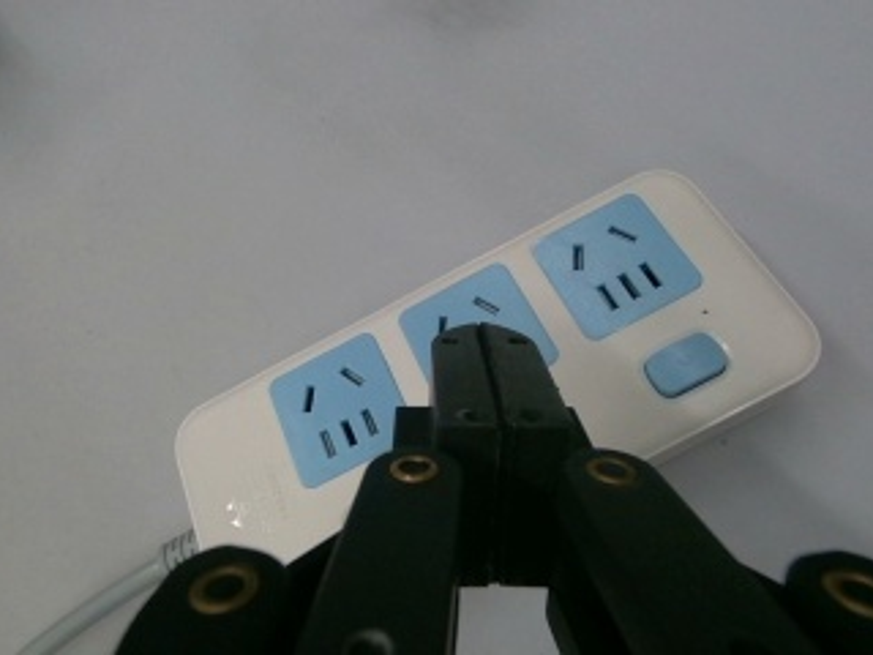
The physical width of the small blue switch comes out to 0.4 in.
